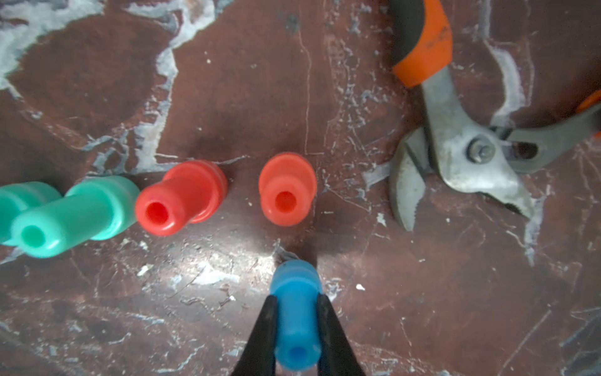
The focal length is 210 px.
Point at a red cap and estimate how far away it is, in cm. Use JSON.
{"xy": [182, 200], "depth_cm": 7.4}
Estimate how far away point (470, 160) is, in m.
0.10
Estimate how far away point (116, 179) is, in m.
0.10
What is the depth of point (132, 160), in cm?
10.6
